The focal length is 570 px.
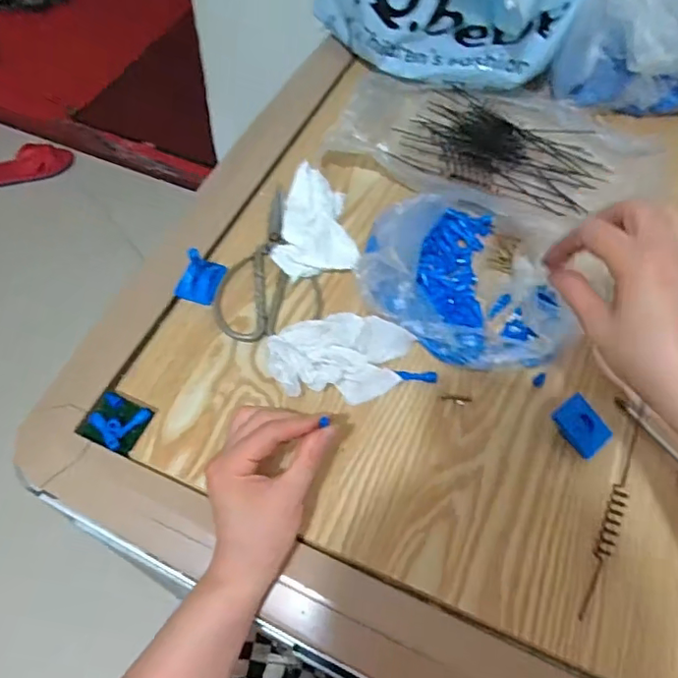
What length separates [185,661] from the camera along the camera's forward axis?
35.0 centimetres

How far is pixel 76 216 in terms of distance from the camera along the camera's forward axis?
6.022 feet

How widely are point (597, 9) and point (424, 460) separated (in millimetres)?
505

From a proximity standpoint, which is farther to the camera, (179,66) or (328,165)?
(179,66)

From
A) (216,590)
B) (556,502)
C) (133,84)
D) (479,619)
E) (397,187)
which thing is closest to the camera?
(216,590)

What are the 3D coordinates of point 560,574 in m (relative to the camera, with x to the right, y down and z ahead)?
(0.159, 0.169, 0.409)

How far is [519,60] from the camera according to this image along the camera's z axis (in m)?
0.633

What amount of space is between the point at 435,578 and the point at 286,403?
6.79 inches

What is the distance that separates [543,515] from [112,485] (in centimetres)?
33.7

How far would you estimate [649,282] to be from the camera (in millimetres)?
298

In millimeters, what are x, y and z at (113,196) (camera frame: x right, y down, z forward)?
(-739, -469, 1864)

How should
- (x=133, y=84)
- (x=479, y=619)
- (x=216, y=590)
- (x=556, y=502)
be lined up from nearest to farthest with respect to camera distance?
(x=216, y=590)
(x=479, y=619)
(x=556, y=502)
(x=133, y=84)

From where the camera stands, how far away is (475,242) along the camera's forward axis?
0.563 metres

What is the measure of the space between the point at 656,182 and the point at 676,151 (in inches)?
4.11

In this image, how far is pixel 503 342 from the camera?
1.633ft

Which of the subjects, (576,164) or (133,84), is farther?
(133,84)

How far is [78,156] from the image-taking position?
1.771 metres

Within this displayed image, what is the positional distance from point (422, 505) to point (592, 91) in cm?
53.7

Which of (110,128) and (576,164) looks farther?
(110,128)

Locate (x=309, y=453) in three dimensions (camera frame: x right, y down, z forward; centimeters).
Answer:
(-1.9, 7.4, 36.7)

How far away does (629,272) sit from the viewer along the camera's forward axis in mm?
305

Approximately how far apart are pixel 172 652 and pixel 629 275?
349 mm

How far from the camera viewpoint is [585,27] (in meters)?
0.607
